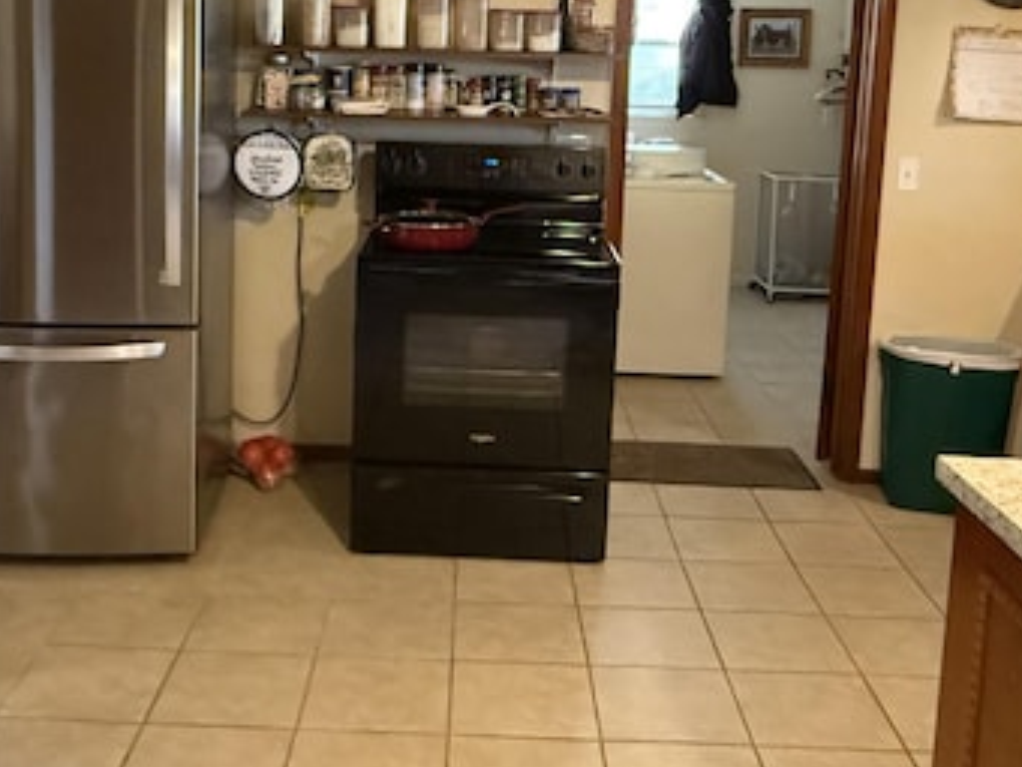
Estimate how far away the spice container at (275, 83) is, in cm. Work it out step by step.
Opposite edges: (276, 53), (271, 113)
Physical span ~ 18.4 cm
Span in pixels = sqrt((276 - 271)**2 + (113 - 53)**2) = 60 px
Focal length ~ 1210 px
Distance = focal length * physical span / span in pixels = 1210 * 18.4 / 60 = 371.1 cm
